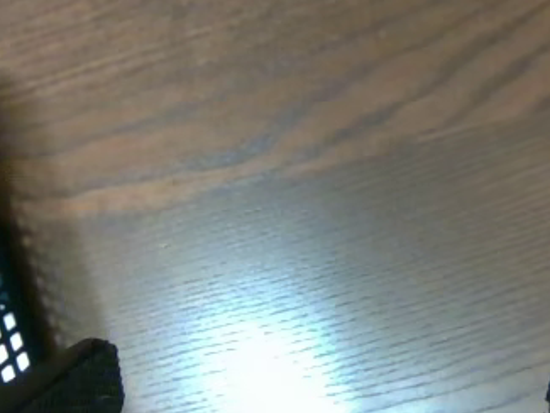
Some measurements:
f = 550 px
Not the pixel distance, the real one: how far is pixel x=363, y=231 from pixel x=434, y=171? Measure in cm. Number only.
5.1
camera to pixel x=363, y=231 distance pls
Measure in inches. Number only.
12.1
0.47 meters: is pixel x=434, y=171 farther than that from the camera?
No
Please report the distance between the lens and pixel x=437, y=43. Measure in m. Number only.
0.279
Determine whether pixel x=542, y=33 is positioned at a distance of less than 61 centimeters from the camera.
Yes
